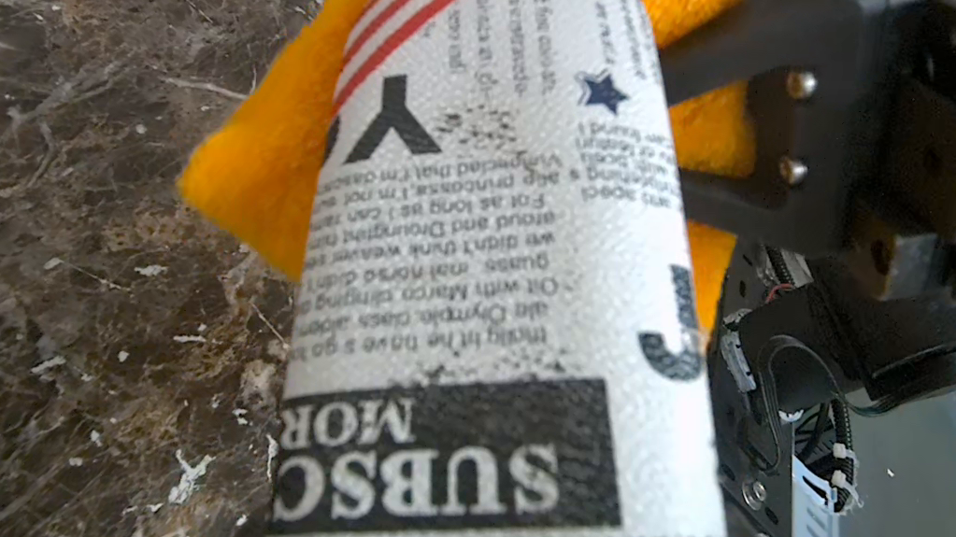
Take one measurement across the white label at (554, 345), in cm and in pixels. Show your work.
True size ≈ 5.7 cm
Edge pixels: (293, 347), (701, 345)
Apparent size = √((701 − 293)² + (347 − 345)²) = 408 px
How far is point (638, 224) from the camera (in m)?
0.091
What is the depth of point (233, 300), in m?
0.234
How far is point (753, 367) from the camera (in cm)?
38.5
